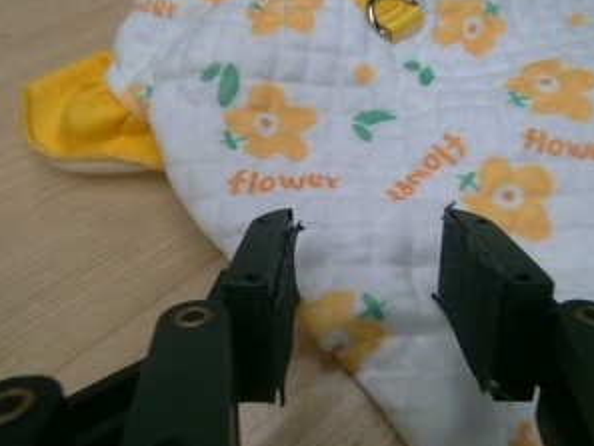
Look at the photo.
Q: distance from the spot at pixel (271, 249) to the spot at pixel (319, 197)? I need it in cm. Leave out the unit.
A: 4.2
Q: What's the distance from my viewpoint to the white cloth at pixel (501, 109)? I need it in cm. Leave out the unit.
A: 13.5
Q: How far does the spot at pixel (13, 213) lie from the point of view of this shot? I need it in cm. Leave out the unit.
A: 14.7
